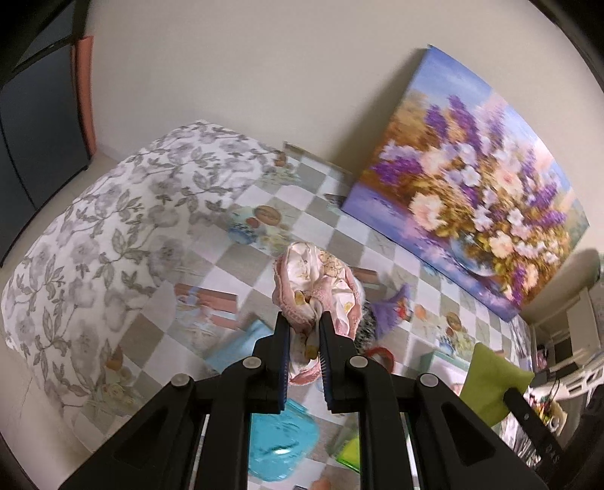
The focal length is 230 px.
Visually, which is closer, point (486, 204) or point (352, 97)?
point (486, 204)

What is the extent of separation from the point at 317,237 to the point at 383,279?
14.1 cm

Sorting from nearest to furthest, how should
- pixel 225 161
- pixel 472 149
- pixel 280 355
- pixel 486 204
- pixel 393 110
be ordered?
pixel 280 355
pixel 472 149
pixel 486 204
pixel 393 110
pixel 225 161

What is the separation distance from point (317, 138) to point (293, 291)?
18.63 inches

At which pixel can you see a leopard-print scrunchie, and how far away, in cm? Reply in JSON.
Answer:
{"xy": [364, 330], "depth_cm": 30.6}

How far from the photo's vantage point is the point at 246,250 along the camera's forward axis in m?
0.353

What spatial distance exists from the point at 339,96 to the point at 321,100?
43 mm

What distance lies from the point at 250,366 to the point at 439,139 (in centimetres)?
44.0

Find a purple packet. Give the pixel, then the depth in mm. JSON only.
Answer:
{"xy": [393, 307], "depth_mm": 325}

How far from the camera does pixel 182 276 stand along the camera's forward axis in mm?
299

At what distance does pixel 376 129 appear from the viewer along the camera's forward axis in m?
0.418

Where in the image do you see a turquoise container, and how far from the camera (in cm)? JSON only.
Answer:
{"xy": [279, 441], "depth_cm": 15.6}

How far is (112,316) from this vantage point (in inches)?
9.22

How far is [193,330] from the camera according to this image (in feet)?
0.875

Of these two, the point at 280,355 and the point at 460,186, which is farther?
the point at 460,186

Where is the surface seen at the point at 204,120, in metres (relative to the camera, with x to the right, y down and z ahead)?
(-0.275, -0.393, 0.531)

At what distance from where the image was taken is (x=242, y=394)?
61 millimetres

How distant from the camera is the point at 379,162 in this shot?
383 mm

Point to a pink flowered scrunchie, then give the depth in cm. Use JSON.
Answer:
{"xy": [317, 281], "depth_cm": 12.5}

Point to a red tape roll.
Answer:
[381,356]

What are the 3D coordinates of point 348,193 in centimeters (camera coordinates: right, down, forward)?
(10.4, -14.2, 48.3)

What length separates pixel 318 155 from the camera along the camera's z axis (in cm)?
51.0
